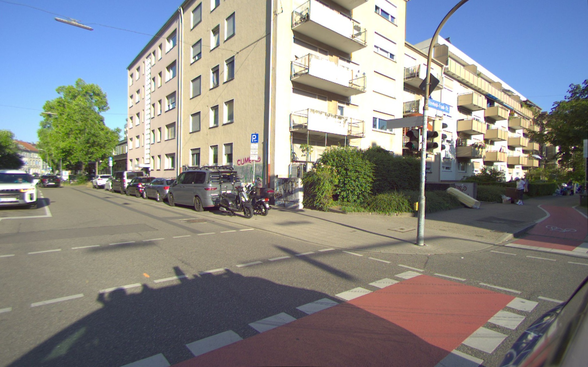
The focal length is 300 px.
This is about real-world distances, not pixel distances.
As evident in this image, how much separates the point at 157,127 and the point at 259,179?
63.3 feet

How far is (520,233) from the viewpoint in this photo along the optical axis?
9.39 metres

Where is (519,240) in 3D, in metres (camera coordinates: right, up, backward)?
(6.32, -1.61, -8.39)

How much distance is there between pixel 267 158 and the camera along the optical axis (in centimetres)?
1690

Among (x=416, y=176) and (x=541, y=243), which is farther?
(x=416, y=176)

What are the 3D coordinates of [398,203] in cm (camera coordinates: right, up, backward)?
(449, -94, -1255)

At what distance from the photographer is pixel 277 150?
53.9 ft

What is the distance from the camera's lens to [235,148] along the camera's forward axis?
64.0ft

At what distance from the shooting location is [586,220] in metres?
12.1

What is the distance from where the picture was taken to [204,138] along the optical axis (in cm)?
2317

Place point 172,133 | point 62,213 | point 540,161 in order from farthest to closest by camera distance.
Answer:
point 540,161, point 172,133, point 62,213

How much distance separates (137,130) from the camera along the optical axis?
123 ft

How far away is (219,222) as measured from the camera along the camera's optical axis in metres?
10.4

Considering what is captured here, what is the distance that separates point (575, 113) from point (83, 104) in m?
57.5

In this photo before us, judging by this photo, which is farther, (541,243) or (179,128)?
(179,128)

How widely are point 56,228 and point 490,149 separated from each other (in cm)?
4327

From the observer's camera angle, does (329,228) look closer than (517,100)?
Yes

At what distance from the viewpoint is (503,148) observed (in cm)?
3873

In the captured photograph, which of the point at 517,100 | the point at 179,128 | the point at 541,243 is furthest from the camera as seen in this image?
the point at 517,100

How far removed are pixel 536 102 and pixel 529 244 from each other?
185 feet

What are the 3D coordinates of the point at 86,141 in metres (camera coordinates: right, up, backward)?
(-26.44, 4.84, -39.53)

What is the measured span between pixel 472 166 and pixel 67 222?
126ft

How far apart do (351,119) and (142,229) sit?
1537 centimetres
